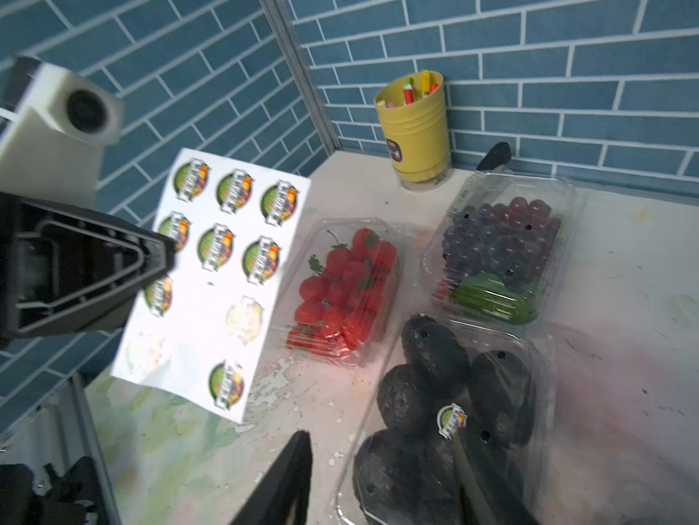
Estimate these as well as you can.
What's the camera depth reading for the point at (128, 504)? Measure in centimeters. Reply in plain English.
It's about 39.4 cm away.
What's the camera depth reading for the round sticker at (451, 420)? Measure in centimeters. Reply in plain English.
It's about 23.3 cm away.
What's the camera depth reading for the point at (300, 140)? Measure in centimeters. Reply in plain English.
It's about 78.1 cm away.
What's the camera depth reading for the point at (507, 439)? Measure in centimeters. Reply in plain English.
It's about 22.8 cm away.
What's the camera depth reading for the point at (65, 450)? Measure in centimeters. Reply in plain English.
It's about 47.9 cm away.
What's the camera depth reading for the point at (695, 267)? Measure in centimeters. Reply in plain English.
It's about 30.7 cm away.
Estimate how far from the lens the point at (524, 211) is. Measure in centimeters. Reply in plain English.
I'd say 33.5 cm.
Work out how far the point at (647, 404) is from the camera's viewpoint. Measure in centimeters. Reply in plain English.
25.1 cm.
